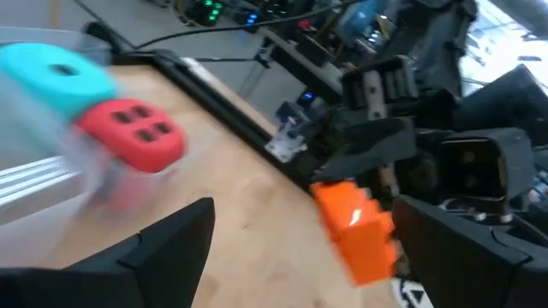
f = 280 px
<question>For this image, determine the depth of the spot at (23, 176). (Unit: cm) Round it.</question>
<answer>16 cm.</answer>
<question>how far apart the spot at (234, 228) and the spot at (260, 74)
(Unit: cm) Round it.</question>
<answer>84 cm.</answer>
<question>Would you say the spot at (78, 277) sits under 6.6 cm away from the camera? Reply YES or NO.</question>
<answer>YES.</answer>
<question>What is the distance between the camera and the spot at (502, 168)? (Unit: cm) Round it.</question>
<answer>17 cm.</answer>
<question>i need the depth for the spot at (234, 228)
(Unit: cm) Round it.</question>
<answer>34 cm.</answer>
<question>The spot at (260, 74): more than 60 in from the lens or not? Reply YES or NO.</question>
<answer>NO.</answer>
